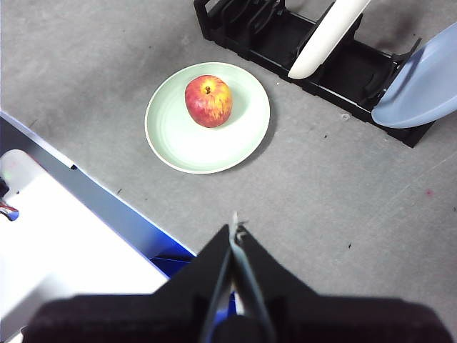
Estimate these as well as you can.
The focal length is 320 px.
[request] If a label said the apple @ (207,94) is shorter than the green plate @ (191,148), would the label be inaccurate?
Options: no | yes
[reply] no
[request] Should a claim that the green plate @ (191,148) takes up less space than the apple @ (207,94) be corrected?
Options: no | yes
[reply] yes
